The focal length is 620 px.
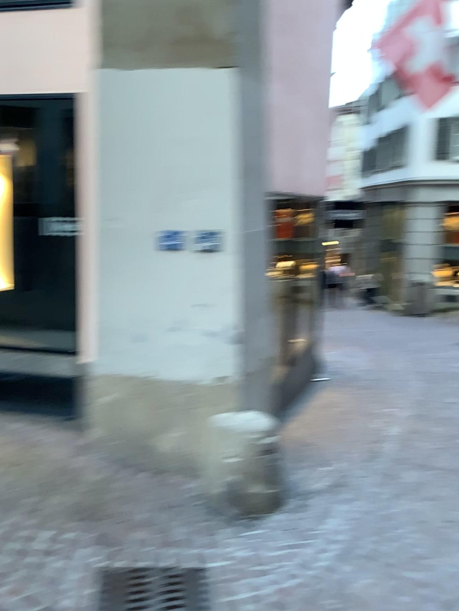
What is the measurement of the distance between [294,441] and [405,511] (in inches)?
53.5

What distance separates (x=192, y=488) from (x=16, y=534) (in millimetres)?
1000

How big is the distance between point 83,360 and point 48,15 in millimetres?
2216

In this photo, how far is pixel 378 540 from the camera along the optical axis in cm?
329

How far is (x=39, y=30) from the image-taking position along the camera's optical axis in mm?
3809

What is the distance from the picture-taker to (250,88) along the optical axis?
346cm

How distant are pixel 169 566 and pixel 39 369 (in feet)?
5.97

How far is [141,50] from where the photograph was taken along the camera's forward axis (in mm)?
3579

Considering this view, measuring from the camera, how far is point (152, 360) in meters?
3.79

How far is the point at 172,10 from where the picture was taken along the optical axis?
350 centimetres

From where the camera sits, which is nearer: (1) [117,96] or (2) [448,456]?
(1) [117,96]

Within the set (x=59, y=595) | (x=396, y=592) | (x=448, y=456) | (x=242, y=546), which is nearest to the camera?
(x=59, y=595)

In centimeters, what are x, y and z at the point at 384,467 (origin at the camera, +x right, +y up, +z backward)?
(111, -117, -448)

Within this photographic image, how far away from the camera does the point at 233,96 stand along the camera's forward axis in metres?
3.48

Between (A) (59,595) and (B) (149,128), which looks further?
(B) (149,128)

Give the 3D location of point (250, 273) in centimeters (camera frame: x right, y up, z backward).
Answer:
(13, 19, -360)

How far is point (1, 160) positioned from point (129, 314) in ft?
5.69

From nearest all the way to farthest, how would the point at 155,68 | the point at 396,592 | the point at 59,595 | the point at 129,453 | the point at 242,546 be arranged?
the point at 59,595
the point at 396,592
the point at 242,546
the point at 155,68
the point at 129,453

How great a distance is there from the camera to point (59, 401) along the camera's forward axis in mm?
4246

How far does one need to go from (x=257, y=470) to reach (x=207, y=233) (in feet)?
4.56

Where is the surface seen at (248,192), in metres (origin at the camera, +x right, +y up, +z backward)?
(0.11, 0.66, -3.54)

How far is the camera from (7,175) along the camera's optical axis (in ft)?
15.1

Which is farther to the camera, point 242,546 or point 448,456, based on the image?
point 448,456
